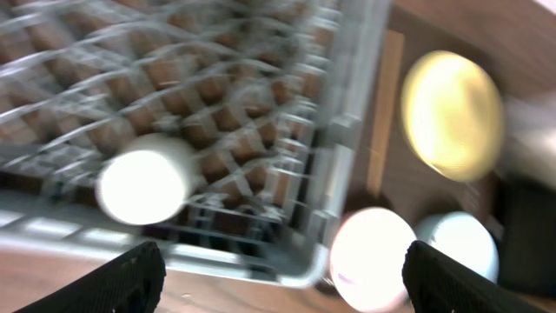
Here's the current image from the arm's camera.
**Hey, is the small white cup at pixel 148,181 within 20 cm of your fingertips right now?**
Yes

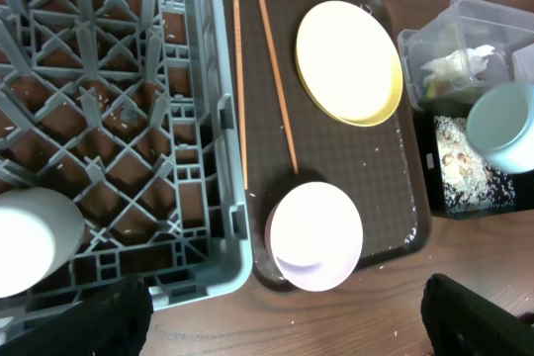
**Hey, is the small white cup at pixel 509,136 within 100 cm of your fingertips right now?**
Yes

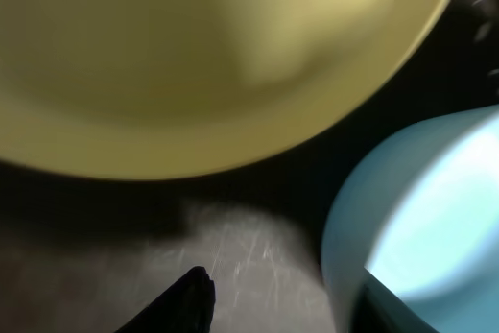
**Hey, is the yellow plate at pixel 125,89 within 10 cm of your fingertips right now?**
Yes

